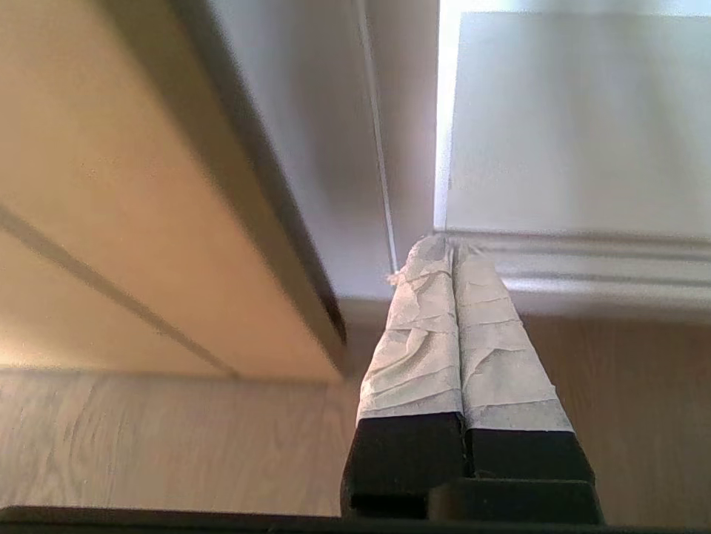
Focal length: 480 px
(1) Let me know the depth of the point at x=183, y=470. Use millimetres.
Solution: It's 693 mm away.
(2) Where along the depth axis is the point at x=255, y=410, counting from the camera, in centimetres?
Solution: Approximately 72.8 cm.
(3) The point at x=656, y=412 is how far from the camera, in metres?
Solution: It's 0.564 m away.
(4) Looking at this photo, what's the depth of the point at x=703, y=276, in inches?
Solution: About 23.1 in.
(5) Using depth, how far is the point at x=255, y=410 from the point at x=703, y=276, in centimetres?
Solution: Around 65.3 cm.
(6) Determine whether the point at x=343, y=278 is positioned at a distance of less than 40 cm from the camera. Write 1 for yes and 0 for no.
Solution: 0
